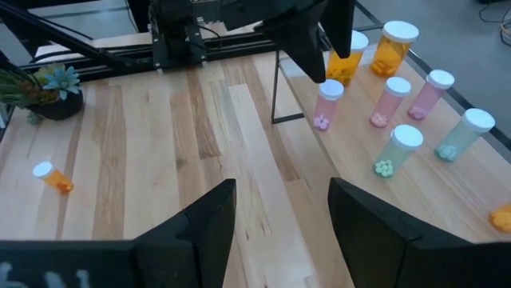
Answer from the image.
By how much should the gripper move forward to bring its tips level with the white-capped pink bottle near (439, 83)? About 201 mm
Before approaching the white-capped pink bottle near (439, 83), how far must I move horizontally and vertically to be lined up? Right 192 mm, up 19 mm
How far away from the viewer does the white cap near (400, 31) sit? About 344 mm
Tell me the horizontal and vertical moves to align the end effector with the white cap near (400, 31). Right 177 mm, up 77 mm
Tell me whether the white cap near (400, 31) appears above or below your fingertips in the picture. Above
